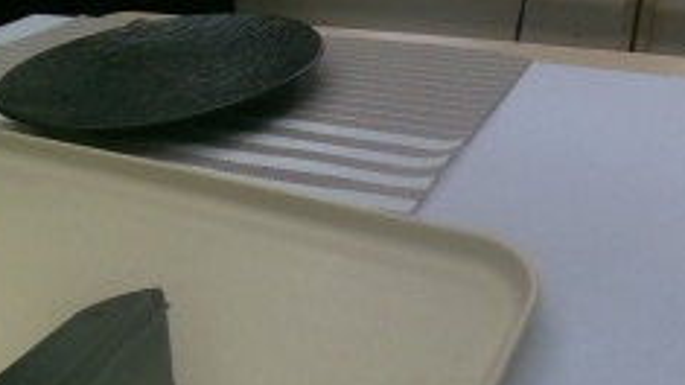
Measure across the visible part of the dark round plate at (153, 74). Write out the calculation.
True span ~ 19.8 cm
Edge pixels: (1, 111), (315, 33)
Span in pixels = sqrt((315 - 1)**2 + (111 - 33)**2) = 324 px
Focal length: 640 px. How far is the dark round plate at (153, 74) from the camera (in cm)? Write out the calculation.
Depth = focal length * true span / span in pixels = 640 * 19.8 / 324 = 39.1 cm
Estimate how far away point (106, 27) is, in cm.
56.2
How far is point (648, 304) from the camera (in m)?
0.225
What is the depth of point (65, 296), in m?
0.245
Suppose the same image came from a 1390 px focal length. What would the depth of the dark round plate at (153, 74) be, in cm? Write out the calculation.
Depth = focal length * true span / span in pixels = 1390 * 19.8 / 324 = 84.9 cm
